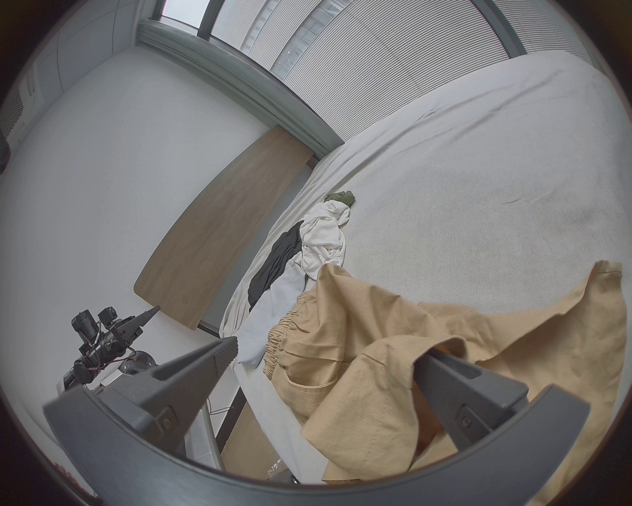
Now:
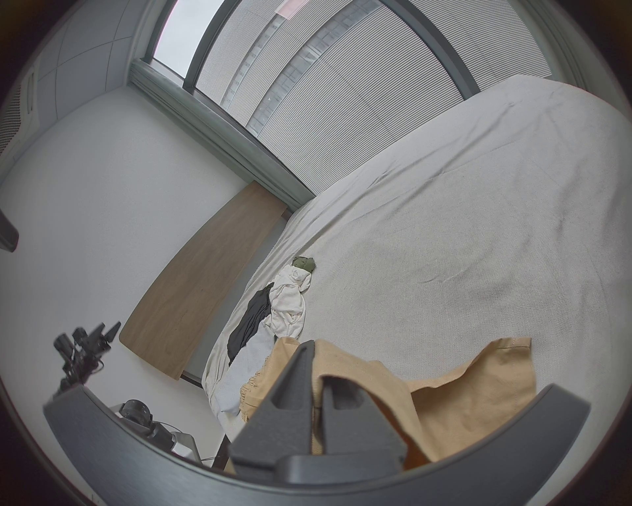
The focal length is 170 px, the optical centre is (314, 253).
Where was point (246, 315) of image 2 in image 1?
[269, 257]
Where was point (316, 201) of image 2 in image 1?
[348, 144]
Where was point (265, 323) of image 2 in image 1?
[294, 261]
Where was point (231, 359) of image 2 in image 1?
[252, 304]
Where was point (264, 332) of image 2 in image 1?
[292, 272]
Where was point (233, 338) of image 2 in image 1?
[255, 282]
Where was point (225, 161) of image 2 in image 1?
[246, 106]
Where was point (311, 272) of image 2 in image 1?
[350, 206]
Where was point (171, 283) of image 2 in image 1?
[189, 228]
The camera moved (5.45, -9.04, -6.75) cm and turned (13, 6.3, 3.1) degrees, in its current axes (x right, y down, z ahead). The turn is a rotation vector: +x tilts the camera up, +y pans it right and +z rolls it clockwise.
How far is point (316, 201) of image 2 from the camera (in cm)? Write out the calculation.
Same point in image 1: (348, 144)
Lens distortion: too large to triangulate
Depth ~ 122.9 cm
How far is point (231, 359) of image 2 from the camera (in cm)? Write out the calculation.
Same point in image 1: (252, 304)
Lens distortion: too large to triangulate
Depth ~ 51.6 cm
